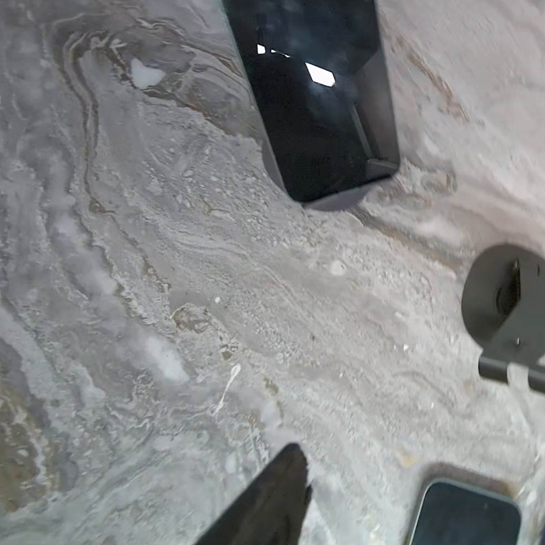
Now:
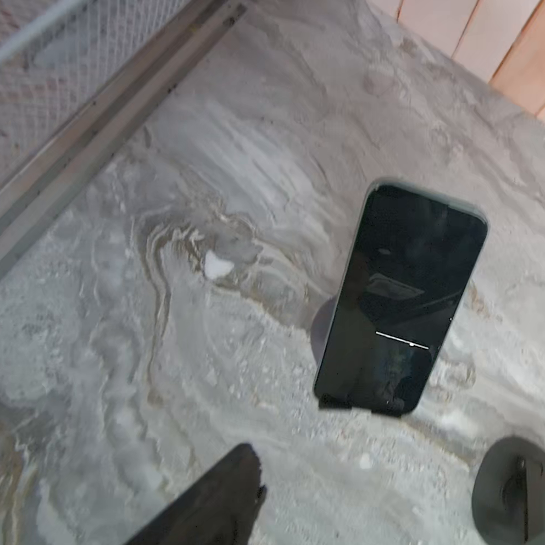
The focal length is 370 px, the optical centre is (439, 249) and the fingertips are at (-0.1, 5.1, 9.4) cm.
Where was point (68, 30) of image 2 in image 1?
out of view
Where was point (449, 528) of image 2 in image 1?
[438, 332]
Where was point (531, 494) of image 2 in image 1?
[525, 291]
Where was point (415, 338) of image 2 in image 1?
[356, 97]
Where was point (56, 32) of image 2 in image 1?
out of view
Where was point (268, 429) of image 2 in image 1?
[225, 237]
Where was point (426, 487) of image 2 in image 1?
[408, 292]
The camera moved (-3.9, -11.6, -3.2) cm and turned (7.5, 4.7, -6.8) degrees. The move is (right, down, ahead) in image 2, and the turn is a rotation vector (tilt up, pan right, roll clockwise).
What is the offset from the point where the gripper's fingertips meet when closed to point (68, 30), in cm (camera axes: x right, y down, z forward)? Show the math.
Match in image 1: out of view, so can't triangulate
Depth by eye ≈ 16.5 cm
Right of the camera ≈ -16.5 cm
Down from the camera ≈ -9.2 cm
From the fingertips = (right, down, depth) - fingertips = (-16.5, -9.2, 16.5) - (-0.1, 5.1, 9.4) = (-16.4, -14.3, 7.1) cm
Between the fingers? no
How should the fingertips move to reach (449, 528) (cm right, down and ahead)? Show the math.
Match in image 1: (438, 332)
Lens distortion: small, but non-square pixels can throw off triangulation
Depth by eye ≈ 29.0 cm
Right of the camera ≈ 0.8 cm
Down from the camera ≈ 20.4 cm
From the fingertips = (right, down, depth) - fingertips = (0.8, 20.4, 29.0) - (-0.1, 5.1, 9.4) = (0.9, 15.3, 19.6) cm
Between the fingers? no
